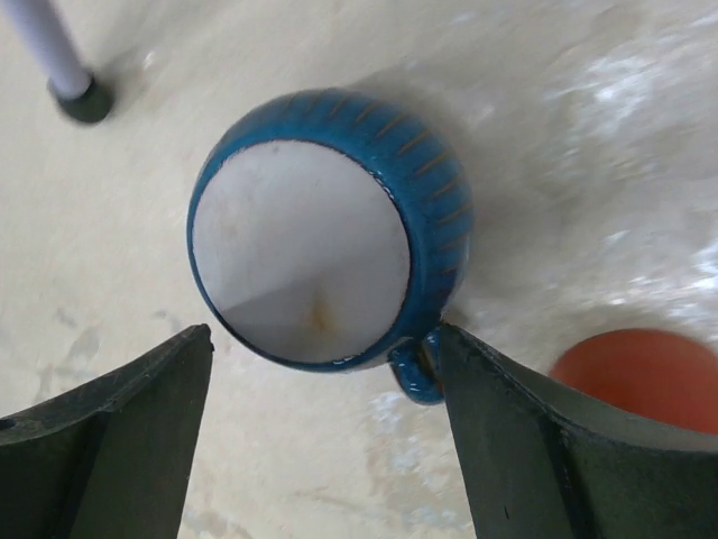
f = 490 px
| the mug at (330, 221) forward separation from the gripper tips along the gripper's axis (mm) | 15 |
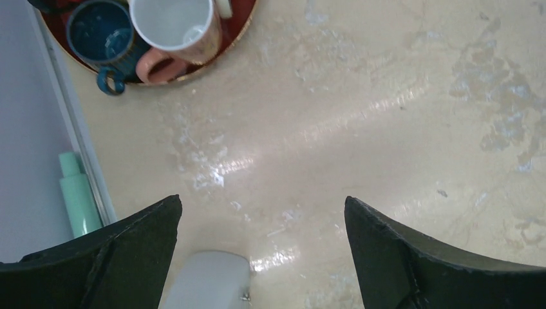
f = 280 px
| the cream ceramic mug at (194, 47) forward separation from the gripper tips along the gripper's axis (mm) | 185 |
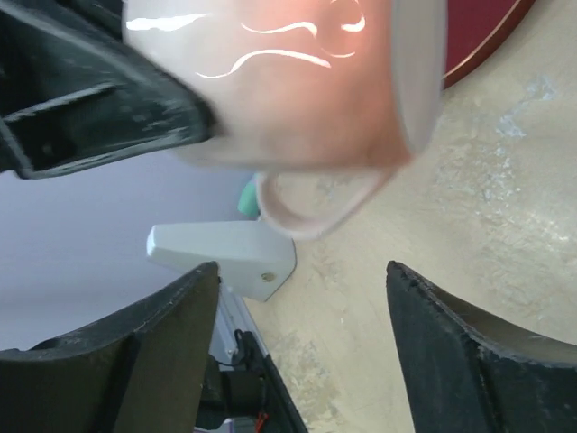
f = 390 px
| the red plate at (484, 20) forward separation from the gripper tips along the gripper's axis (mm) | 318 |
